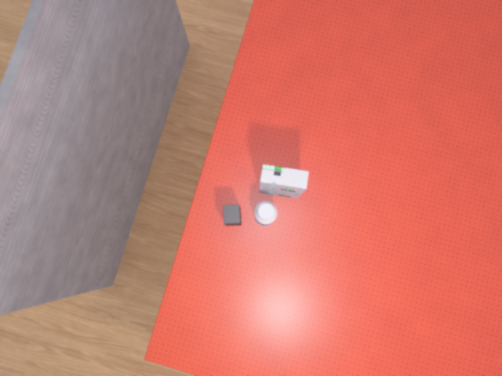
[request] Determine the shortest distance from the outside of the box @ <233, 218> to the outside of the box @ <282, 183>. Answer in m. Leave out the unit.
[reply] 0.05
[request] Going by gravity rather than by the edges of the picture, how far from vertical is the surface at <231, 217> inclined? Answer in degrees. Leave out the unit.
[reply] 90
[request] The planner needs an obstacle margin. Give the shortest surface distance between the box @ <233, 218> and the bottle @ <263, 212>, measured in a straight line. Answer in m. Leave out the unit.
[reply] 0.03
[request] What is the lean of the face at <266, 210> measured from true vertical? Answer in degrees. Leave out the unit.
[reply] 90
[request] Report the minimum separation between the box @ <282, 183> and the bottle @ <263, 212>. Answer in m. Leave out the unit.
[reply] 0.02
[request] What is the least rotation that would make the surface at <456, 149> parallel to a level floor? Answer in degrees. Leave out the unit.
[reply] 0
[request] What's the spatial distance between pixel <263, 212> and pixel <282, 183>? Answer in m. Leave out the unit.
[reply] 0.08
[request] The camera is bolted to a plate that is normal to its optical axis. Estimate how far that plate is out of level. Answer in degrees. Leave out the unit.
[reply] 8
